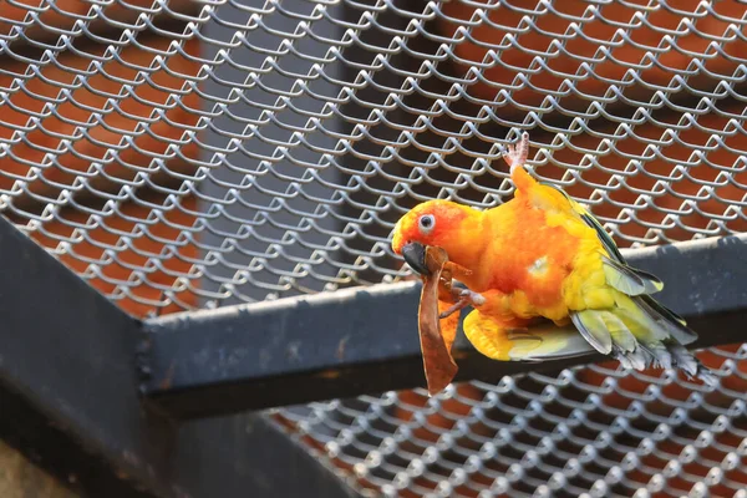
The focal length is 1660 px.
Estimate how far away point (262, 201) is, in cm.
126.0
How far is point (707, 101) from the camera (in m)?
1.15
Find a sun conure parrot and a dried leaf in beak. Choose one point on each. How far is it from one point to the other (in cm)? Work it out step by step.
Sun conure parrot: at (547, 280), depth ≈ 94.6 cm
Dried leaf in beak: at (432, 325), depth ≈ 93.3 cm
Offset across the image ≈ 7.1 cm
Depth offset = 94.6 - 93.3 = 1.3 cm
Straight-line distance = √(offset across the image² + depth offset²) = √(7.1² + 1.3²) = 7.2 cm
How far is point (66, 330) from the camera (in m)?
1.19
